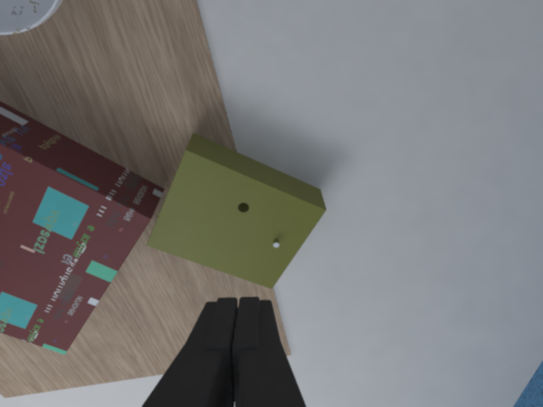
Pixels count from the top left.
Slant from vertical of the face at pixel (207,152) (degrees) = 0
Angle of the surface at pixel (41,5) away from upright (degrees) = 43
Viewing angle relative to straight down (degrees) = 32
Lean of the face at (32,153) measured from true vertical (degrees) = 1
